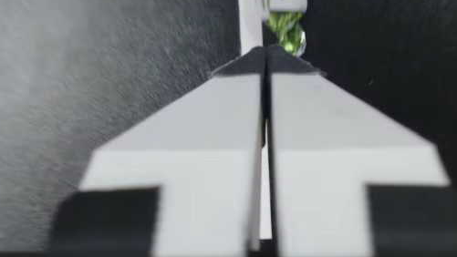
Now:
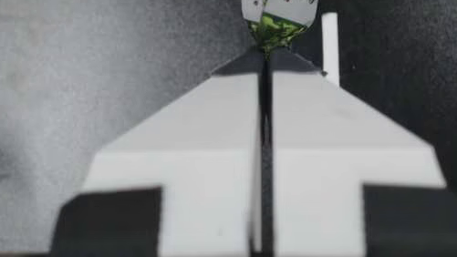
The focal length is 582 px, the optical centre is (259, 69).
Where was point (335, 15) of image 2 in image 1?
out of view
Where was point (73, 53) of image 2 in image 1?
out of view
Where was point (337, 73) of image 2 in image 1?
out of view
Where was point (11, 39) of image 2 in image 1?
out of view
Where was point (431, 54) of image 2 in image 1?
out of view
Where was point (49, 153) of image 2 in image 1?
out of view
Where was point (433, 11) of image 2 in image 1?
out of view
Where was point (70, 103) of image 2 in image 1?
out of view
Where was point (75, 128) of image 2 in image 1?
out of view
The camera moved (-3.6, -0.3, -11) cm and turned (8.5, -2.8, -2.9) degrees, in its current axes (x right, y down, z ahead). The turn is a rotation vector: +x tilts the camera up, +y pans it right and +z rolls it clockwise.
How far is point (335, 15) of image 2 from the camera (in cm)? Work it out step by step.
Same point in image 1: out of view, so can't triangulate
Depth by eye ≈ 36.0 cm
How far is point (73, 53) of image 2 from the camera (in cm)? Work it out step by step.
Same point in image 1: out of view, so can't triangulate
Depth by eye ≈ 36.6 cm
